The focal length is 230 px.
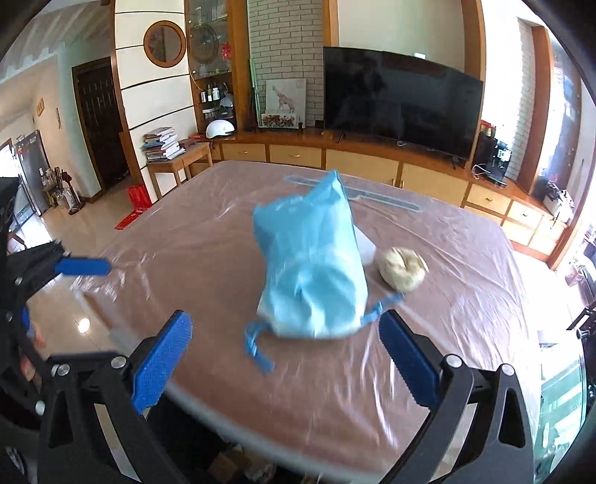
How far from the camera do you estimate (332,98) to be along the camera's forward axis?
56.07 inches

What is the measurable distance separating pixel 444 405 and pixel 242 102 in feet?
7.511

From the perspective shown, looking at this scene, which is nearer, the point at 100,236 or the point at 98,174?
the point at 100,236

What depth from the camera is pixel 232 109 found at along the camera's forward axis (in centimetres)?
183.8

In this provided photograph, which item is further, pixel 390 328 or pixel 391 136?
pixel 391 136

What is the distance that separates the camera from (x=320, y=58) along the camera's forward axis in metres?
1.472

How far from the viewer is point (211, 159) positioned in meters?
1.902

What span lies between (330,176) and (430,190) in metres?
1.625

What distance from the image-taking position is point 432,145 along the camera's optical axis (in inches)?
53.96

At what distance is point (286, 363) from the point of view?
0.186 m

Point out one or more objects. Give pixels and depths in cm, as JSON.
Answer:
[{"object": "crumpled beige wad", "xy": [404, 269], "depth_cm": 23.1}, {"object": "table", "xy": [186, 238], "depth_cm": 31.9}]

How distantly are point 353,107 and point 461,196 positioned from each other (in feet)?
3.474

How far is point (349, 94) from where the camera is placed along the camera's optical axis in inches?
53.70

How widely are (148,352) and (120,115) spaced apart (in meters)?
2.085

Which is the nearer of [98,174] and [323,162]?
[323,162]

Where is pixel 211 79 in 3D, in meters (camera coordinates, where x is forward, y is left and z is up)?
(1.720, 0.755, 1.709)

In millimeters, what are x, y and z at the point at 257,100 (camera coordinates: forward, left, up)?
(1859, 289, 1445)

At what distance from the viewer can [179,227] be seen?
1.121ft
